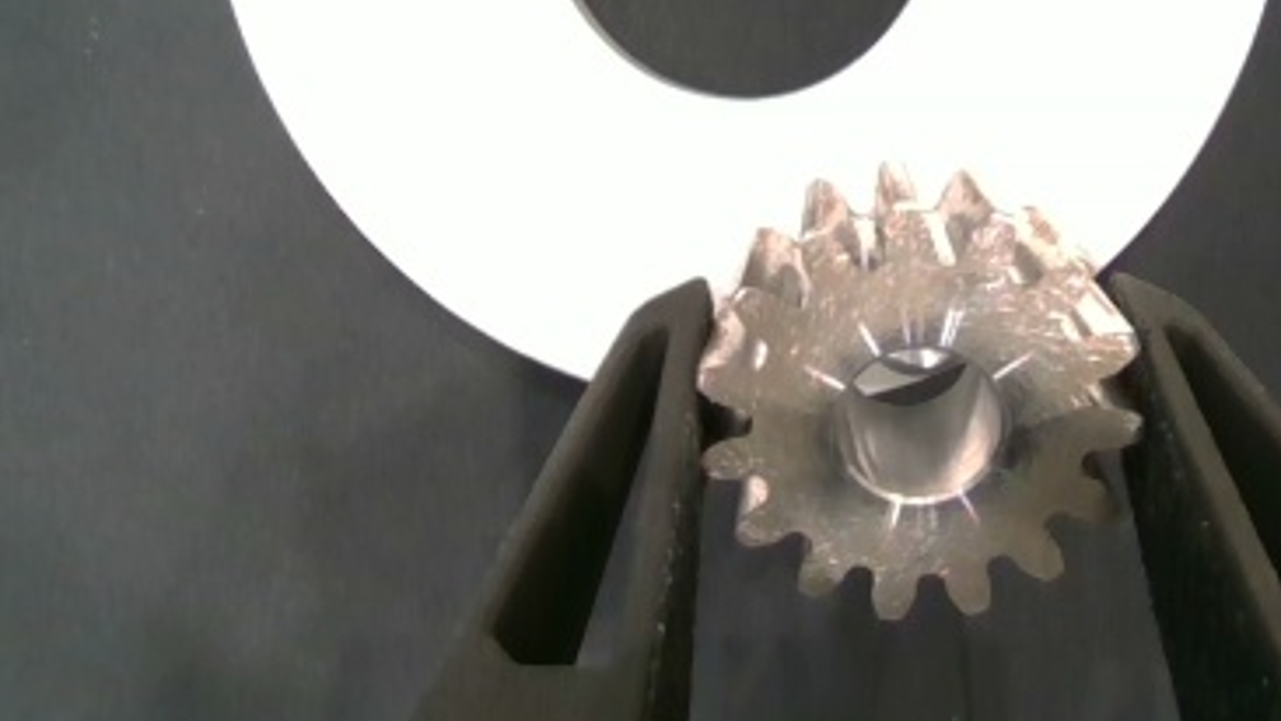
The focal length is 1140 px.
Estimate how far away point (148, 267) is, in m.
0.170
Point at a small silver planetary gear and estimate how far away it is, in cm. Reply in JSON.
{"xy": [918, 348], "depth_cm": 10.2}
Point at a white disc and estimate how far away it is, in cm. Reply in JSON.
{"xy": [561, 187], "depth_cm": 15.7}
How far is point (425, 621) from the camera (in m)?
0.186
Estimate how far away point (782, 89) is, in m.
0.156
